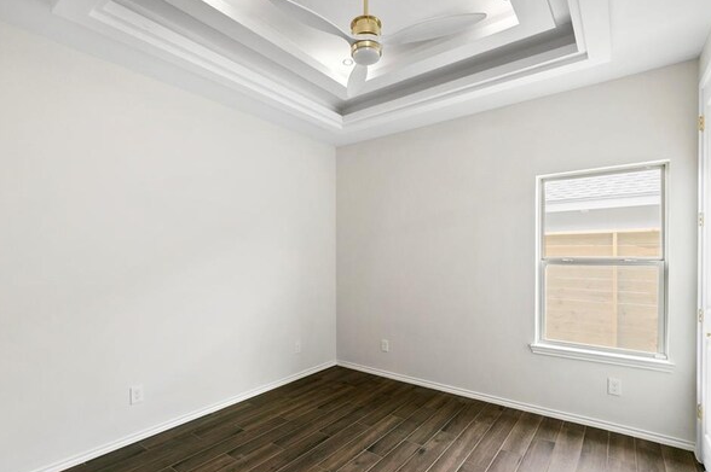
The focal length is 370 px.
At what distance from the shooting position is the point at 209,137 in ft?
10.8

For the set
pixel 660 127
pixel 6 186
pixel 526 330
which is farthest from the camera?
pixel 526 330

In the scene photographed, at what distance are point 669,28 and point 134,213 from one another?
374 centimetres

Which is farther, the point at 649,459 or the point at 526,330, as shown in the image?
the point at 526,330

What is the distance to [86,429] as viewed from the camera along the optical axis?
2482 millimetres

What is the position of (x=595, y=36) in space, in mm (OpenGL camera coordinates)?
(1493, 1240, -2325)

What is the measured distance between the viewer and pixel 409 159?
4.02 meters

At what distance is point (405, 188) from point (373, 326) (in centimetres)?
161

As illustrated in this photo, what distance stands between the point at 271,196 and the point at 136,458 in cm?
245

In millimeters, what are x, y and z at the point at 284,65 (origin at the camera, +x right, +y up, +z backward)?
(-592, 1424, -3130)

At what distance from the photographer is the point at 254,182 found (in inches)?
146

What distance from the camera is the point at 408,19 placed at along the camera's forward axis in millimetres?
2633

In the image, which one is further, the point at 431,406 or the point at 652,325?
the point at 431,406

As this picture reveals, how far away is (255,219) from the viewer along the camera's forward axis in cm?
370

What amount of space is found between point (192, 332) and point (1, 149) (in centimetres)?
177

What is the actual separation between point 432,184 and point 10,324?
345 centimetres

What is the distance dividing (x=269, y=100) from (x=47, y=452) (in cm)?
297

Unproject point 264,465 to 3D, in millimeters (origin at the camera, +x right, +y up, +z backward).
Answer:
(-609, -1532, -2445)

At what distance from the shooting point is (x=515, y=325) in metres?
3.28

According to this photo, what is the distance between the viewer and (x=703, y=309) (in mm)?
2383

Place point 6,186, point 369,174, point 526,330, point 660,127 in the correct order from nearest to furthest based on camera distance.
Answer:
point 6,186, point 660,127, point 526,330, point 369,174

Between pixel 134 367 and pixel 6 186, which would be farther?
pixel 134 367

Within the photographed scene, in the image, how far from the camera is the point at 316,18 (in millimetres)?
1991
